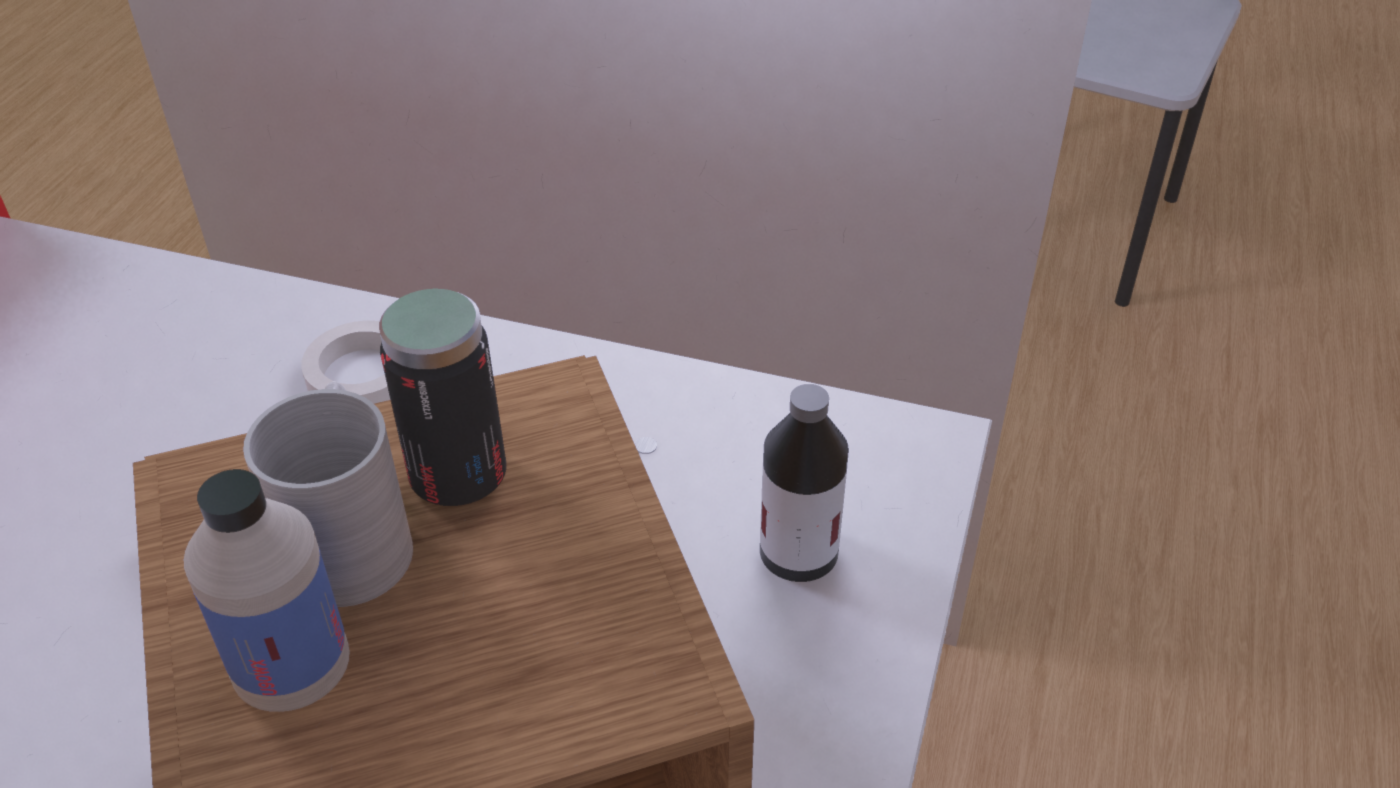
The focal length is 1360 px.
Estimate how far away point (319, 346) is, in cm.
132.5
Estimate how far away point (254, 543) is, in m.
0.66
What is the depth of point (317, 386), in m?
1.28
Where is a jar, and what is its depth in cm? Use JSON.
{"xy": [443, 396], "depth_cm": 76.8}
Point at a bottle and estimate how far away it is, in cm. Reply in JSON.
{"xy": [265, 595], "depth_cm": 66.9}
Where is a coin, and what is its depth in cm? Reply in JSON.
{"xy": [646, 445], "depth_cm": 125.6}
